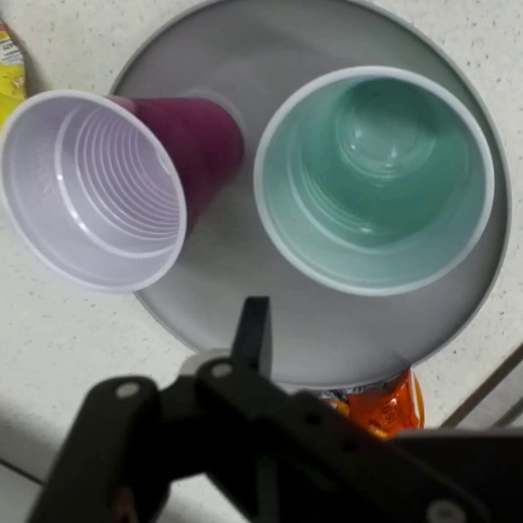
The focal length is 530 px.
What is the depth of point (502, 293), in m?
0.347
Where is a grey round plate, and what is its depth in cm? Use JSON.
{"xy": [242, 48], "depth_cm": 30.9}
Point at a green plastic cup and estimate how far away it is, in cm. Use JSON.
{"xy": [376, 168], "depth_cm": 31.1}
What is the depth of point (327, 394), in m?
0.385
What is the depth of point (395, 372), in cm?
37.2
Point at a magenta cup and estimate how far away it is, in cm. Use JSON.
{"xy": [116, 164], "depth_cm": 29.4}
